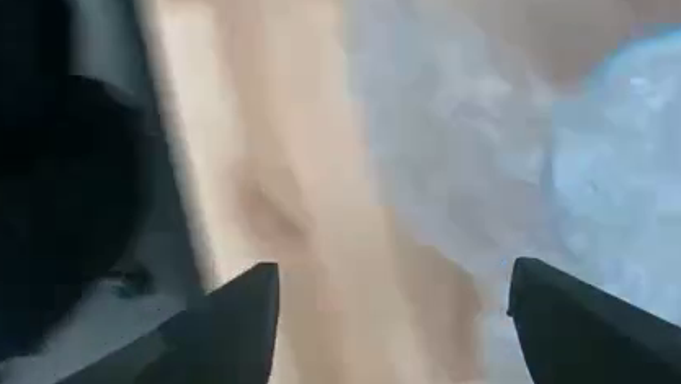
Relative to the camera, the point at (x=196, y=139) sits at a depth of 27.2 cm.
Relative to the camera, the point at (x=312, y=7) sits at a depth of 26.2 cm.
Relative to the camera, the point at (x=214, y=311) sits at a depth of 7.9 cm.
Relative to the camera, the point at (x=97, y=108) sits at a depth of 28.4 cm.
